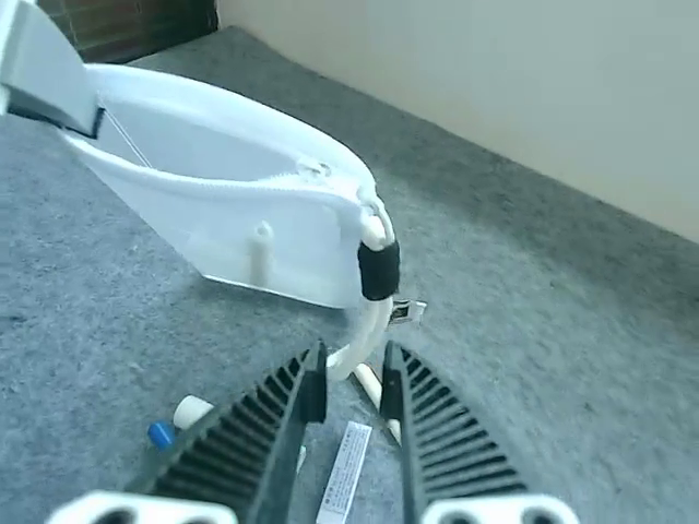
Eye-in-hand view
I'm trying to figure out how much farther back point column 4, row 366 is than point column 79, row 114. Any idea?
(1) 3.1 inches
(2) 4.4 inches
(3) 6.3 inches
3

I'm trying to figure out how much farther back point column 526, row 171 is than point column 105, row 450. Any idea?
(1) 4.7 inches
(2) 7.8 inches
2

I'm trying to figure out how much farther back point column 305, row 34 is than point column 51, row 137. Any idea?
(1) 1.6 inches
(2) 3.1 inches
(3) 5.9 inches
2

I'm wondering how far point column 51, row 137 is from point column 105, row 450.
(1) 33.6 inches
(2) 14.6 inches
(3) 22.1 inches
2

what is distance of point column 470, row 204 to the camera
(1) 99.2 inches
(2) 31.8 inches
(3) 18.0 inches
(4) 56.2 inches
3

